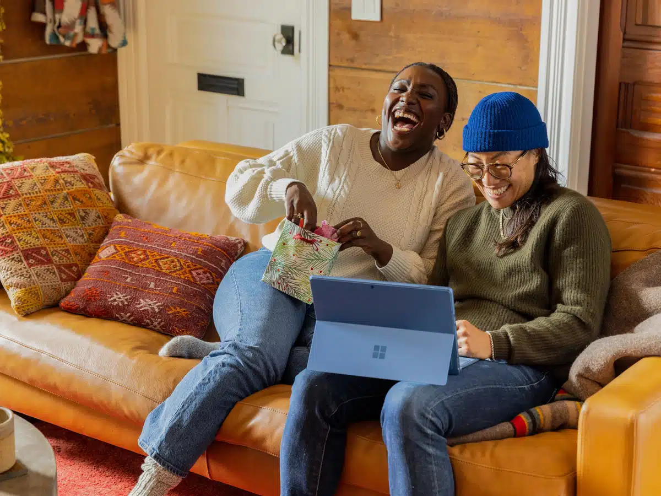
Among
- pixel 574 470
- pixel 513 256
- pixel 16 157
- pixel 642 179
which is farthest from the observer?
pixel 16 157

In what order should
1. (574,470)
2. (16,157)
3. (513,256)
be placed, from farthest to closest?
(16,157) > (513,256) > (574,470)

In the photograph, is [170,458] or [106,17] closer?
[170,458]

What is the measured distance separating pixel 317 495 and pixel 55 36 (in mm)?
2994

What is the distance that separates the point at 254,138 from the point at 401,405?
2.50 metres

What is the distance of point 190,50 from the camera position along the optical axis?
4.06m

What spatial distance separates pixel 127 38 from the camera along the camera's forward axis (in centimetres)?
428

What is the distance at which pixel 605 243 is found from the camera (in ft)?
5.99

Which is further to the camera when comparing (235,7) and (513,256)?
(235,7)

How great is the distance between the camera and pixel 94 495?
213cm

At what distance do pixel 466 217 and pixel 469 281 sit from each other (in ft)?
0.55

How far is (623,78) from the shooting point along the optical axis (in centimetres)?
294

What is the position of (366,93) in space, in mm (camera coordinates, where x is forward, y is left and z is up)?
(3492, -147, 631)

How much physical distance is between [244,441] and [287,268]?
0.43m

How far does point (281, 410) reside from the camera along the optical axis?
1.85 metres

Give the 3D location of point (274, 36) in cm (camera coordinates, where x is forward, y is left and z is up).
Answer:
(374, 25, 93)

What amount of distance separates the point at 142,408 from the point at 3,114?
2407 mm

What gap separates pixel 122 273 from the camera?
7.71 ft

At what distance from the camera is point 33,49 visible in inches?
158

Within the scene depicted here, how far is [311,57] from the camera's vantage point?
363 cm

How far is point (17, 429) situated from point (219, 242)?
35.1 inches

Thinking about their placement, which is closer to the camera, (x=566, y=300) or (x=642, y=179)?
(x=566, y=300)

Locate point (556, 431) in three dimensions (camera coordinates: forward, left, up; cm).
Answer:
(173, -46, -37)
